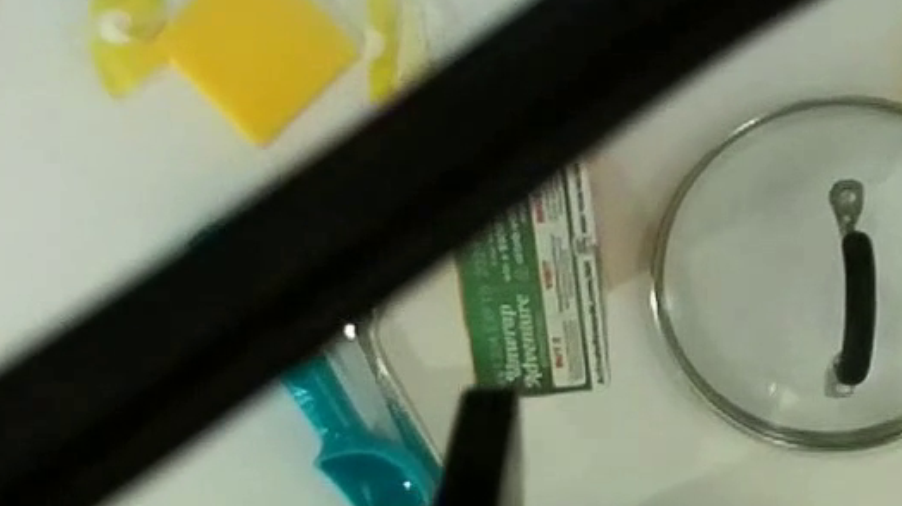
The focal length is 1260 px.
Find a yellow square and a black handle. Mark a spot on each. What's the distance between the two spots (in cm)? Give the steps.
Yellow square: pixel (262, 49), depth ~ 54.5 cm
Black handle: pixel (859, 272), depth ~ 51.5 cm
Offset across the image ~ 27.0 cm
Depth offset = 54.5 - 51.5 = 3.0 cm
Straight-line distance = sqrt(offset across the image**2 + depth offset**2) = sqrt(27.0**2 + 3.0**2) = 27.2 cm
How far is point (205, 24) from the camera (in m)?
0.54
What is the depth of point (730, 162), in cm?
56.5
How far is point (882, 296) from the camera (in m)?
0.58
